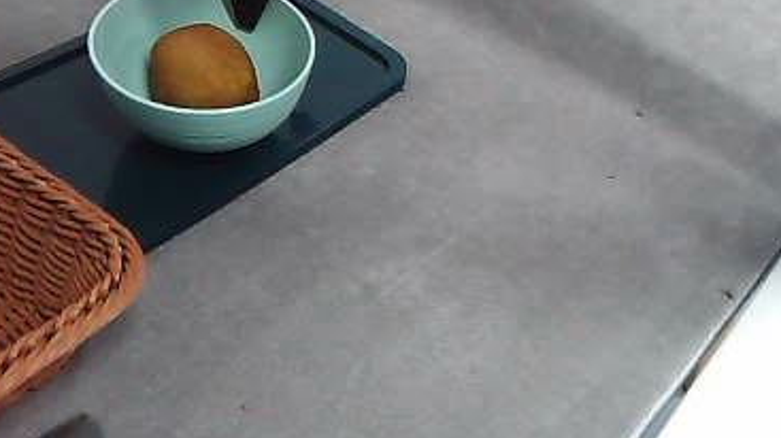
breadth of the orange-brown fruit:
57 mm
